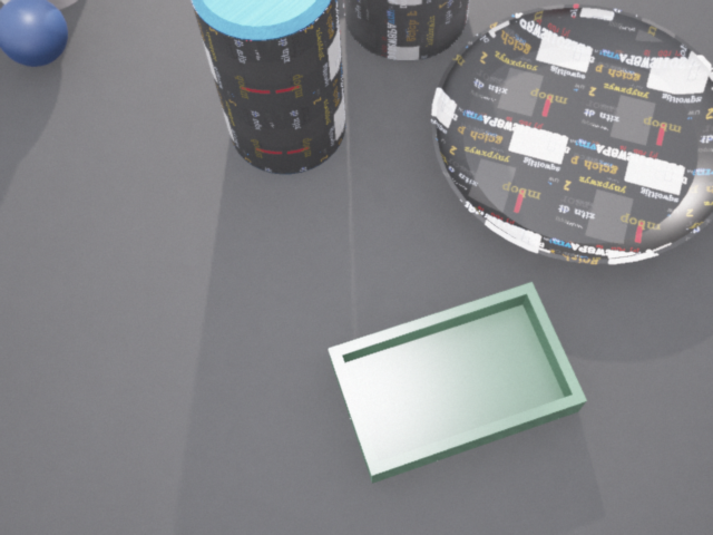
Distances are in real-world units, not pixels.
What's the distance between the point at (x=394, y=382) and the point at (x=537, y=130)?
16.6 cm.
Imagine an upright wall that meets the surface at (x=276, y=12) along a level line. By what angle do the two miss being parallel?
90 deg.
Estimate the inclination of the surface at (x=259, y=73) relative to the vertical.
0 deg.
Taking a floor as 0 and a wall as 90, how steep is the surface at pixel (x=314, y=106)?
90 deg.
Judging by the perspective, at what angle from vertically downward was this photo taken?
25 deg.
